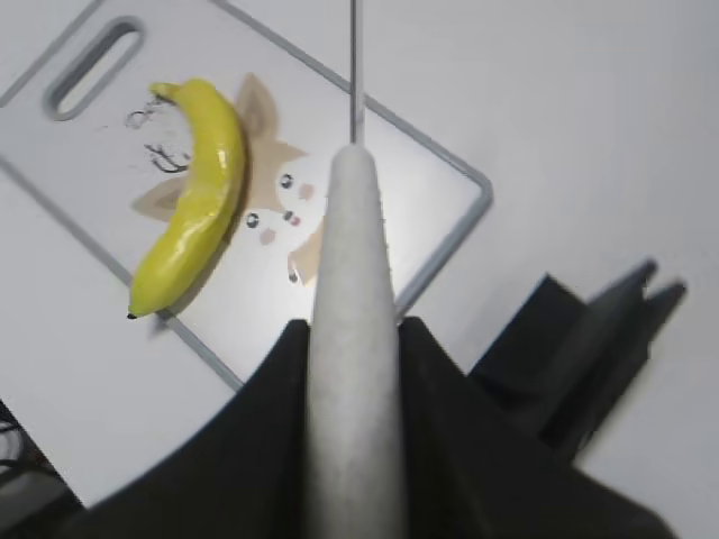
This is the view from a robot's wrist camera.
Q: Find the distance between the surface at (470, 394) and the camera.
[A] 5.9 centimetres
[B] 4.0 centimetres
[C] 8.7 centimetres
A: C
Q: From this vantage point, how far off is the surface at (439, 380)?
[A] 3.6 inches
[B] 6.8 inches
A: A
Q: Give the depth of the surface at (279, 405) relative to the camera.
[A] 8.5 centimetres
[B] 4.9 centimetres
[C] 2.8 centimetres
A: A
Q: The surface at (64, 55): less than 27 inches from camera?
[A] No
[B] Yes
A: B
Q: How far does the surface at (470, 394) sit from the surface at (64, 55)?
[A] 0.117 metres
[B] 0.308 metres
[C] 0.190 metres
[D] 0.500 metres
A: D
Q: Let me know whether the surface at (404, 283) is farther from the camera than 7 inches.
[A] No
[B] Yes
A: B
